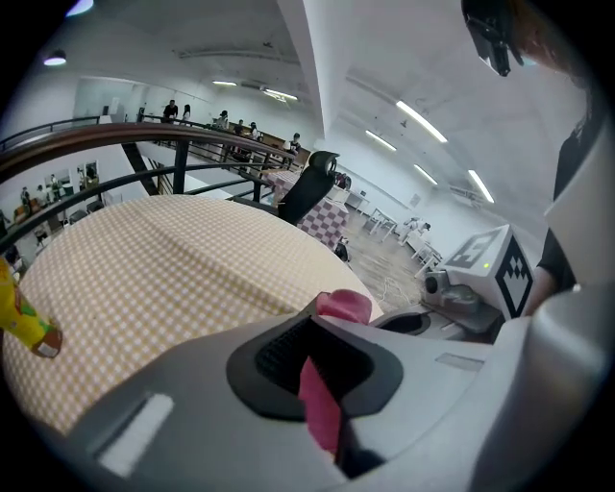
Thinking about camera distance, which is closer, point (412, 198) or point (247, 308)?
point (247, 308)

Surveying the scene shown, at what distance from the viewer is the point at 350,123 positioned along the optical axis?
15.346 feet

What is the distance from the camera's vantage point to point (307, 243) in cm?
55.5

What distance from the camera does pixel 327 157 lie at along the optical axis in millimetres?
823

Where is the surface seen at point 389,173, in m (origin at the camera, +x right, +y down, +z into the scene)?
(3.646, -3.124, 5.531)

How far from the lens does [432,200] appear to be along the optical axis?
553.9 cm

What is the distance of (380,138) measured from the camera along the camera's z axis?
4.38m

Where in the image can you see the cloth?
[319,409]

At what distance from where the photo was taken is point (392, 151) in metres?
5.04

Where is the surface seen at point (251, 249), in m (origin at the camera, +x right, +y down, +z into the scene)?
(-0.161, 0.015, 0.403)

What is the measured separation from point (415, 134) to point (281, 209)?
5.48 meters

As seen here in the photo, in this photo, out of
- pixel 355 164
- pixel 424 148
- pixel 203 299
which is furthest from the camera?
pixel 355 164

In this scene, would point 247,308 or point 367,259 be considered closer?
point 247,308

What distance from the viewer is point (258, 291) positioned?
1.014 ft

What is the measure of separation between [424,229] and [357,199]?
10.158 feet

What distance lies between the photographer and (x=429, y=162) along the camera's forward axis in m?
4.49

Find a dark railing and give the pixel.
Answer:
(146,132)

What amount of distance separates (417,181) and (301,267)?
782.2cm

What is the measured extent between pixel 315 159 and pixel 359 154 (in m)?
5.85
